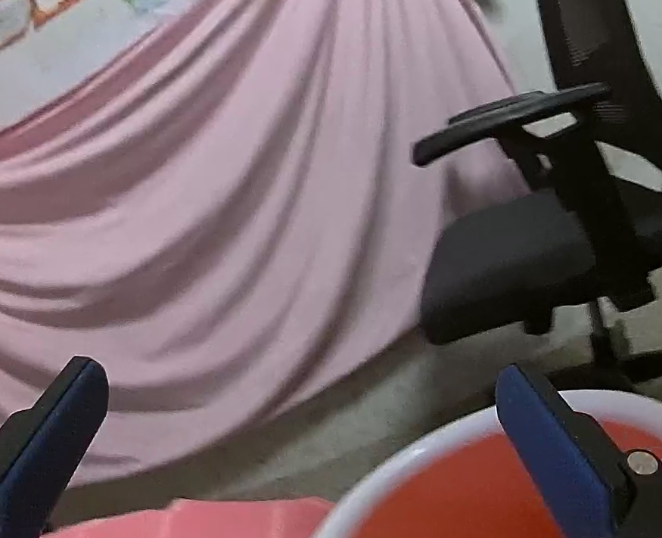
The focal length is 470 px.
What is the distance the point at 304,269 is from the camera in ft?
3.464

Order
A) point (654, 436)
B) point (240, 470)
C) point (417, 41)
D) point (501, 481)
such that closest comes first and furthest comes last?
point (654, 436) → point (501, 481) → point (417, 41) → point (240, 470)

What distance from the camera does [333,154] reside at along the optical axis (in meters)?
1.034

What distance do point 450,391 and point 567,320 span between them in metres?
0.391

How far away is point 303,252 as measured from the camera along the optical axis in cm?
105.5

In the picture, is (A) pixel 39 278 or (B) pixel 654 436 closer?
(B) pixel 654 436

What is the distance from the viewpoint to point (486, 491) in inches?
12.79

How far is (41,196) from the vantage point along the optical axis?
974mm

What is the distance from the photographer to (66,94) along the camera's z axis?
937 mm

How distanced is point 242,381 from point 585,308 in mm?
957

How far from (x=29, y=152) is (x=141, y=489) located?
3.185 feet

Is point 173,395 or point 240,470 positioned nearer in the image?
point 173,395

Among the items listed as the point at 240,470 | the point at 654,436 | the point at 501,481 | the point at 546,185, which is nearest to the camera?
the point at 654,436

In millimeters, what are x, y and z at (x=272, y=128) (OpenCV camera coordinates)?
(-128, -311, 994)

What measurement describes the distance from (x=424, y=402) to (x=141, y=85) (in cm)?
107.4

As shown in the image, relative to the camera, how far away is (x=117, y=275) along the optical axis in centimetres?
99.2

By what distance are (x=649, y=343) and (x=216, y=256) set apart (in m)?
1.108

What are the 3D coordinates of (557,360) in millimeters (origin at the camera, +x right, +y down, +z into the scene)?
(620, 259, 1154)

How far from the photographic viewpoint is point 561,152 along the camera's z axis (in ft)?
1.397

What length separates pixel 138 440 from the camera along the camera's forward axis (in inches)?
41.20

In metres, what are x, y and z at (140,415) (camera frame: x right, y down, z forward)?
(-0.467, 0.376, 1.054)

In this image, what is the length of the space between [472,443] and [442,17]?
0.994 metres
